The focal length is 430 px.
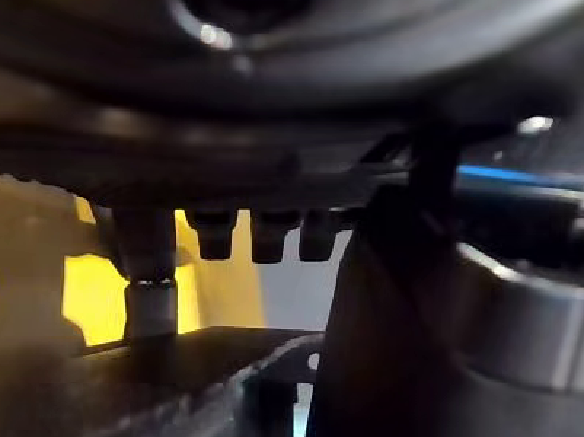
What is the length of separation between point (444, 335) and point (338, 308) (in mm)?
25

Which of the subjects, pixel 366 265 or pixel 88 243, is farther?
pixel 88 243

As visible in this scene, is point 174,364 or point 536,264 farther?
point 174,364

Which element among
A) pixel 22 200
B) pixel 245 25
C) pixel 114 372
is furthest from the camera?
pixel 22 200

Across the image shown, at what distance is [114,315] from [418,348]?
0.113 m

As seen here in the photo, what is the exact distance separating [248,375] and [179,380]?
13 mm

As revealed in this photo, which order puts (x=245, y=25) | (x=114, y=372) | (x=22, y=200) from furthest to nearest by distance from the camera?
(x=22, y=200) → (x=114, y=372) → (x=245, y=25)

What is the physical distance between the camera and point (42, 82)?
0.046 metres

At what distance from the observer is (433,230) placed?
0.055 m

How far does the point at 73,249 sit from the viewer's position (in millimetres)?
126

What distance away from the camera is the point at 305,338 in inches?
3.99

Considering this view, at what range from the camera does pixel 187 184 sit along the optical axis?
0.238 feet

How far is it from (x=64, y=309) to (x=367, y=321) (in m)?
0.095

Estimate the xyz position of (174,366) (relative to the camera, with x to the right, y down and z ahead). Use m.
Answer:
(-0.024, 0.030, 0.082)

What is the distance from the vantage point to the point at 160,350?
101mm

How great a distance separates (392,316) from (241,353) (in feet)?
0.140

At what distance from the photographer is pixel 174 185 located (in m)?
0.074

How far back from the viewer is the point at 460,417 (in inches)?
1.88

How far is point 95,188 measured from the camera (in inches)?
2.94

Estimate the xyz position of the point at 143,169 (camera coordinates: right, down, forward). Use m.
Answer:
(-0.022, -0.007, 0.064)

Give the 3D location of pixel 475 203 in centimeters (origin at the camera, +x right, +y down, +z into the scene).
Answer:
(2.3, -0.2, 5.8)

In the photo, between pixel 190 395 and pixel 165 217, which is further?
pixel 165 217
